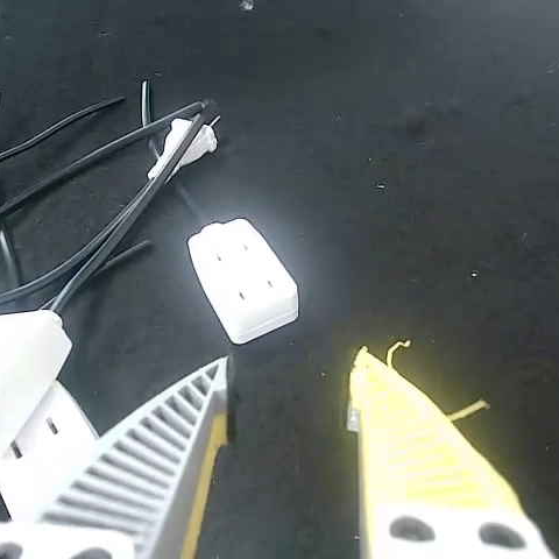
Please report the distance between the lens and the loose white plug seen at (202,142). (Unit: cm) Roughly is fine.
Estimated at 27cm.
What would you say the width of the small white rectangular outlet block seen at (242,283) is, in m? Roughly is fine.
It's about 0.03m across.
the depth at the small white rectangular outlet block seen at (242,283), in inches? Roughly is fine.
8in or so.
